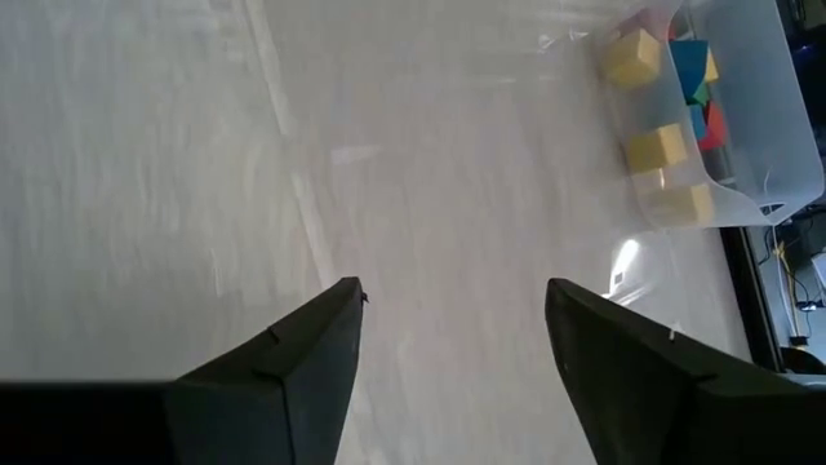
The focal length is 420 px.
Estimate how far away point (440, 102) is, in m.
0.263
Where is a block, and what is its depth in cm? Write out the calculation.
Position in the image: (658, 150)
Endpoints: (650, 133), (660, 168)
Span in pixels = sqrt((660 - 650)^2 + (168 - 133)^2) = 36 px
Physical span: about 2.9 cm
Distance from the camera = focal length * physical span / span in pixels = 420 * 2.9 / 36 = 33.8 cm
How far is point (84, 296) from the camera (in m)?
0.162
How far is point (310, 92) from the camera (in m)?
0.220
